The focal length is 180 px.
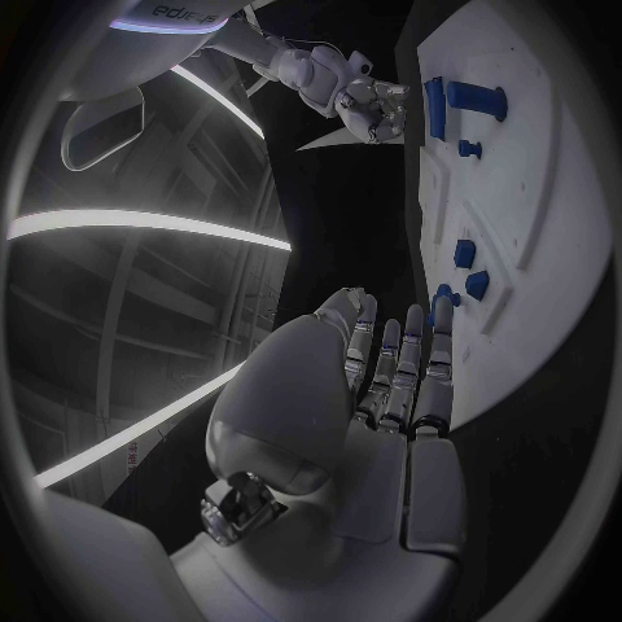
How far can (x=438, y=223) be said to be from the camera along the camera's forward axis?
19.5 cm
